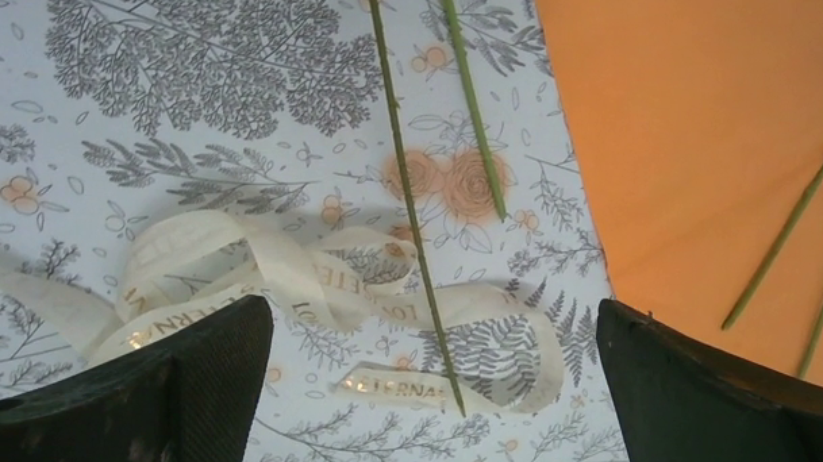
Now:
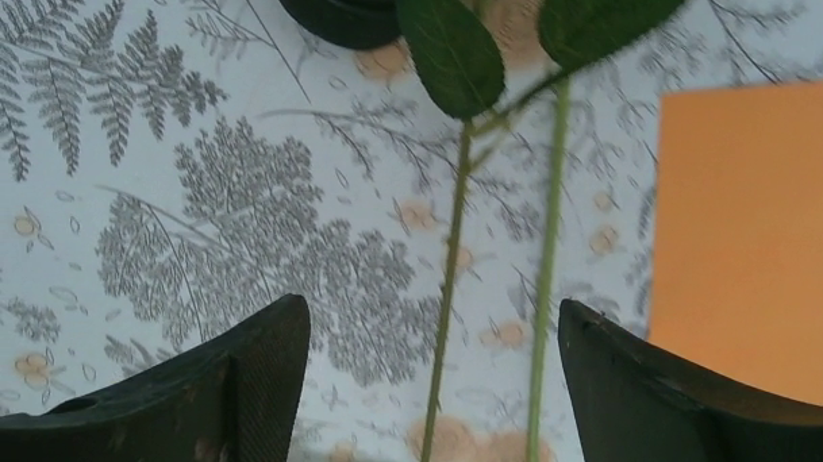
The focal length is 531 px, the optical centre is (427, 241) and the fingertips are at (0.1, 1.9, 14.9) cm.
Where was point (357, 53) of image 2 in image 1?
out of view
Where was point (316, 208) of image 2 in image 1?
out of view
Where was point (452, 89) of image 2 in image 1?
out of view
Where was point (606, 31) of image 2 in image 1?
out of view
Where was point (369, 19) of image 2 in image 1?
out of view
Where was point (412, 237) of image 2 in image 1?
out of view
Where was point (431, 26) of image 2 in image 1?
out of view
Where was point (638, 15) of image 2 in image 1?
out of view
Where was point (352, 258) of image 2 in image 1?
[283, 13]
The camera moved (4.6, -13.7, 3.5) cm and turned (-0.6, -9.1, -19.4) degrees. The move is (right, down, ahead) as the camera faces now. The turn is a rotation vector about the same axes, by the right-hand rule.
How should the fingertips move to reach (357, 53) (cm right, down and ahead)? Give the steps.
In image 1: out of view, so can't triangulate
Depth ≈ 21.2 cm
Right of the camera = (x − centre x) × depth ÷ focal length = (357 − 427) × 21.2 ÷ 531 = -2.8 cm
Down from the camera = (y − centre y) × depth ÷ focal length = (53 − 241) × 21.2 ÷ 531 = -7.5 cm
From the fingertips = (right, down, depth) − fingertips = (-2.8, -7.5, 21.2) − (0.1, 1.9, 14.9) = (-2.9, -9.4, 6.3) cm
Between the fingers? no
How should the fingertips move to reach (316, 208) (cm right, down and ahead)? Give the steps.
In image 1: out of view, so can't triangulate
Depth ≈ 22.9 cm
Right of the camera = (x − centre x) × depth ÷ focal length = (316 − 427) × 22.9 ÷ 531 = -4.8 cm
Down from the camera = (y − centre y) × depth ÷ focal length = (208 − 241) × 22.9 ÷ 531 = -1.4 cm
From the fingertips = (right, down, depth) − fingertips = (-4.8, -1.4, 22.9) − (0.1, 1.9, 14.9) = (-4.9, -3.3, 8.0) cm
Between the fingers? no
